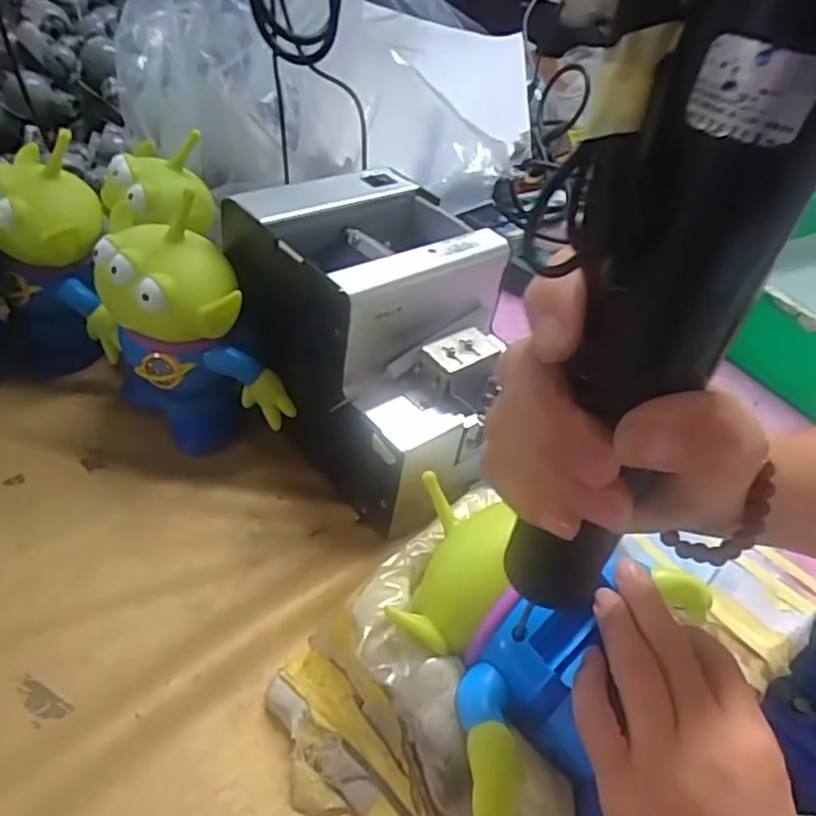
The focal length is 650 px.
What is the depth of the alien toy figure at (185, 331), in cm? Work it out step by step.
Edges: (113, 232), (227, 444)
True size ≈ 14.9 cm
Apparent size = √((227 − 113)² + (444 − 232)²) = 241 px
Depth = focal length × true size / apparent size = 650 × 14.9 / 241 = 40.2 cm
